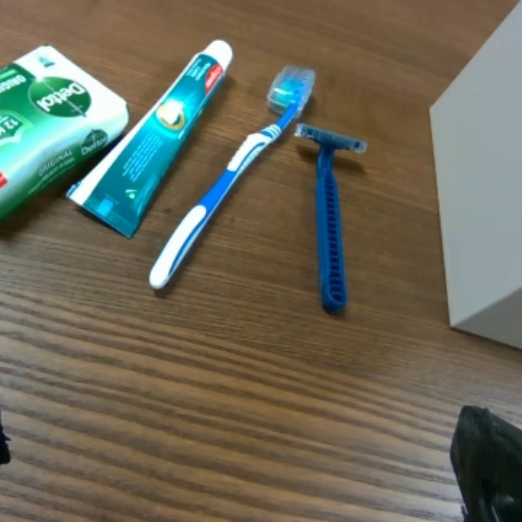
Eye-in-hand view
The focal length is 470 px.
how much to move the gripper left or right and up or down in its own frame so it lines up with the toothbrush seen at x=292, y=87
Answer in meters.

Right by 0.039 meters, up by 0.040 meters

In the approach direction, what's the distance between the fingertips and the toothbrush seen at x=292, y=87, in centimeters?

Roughly 24.5 centimeters

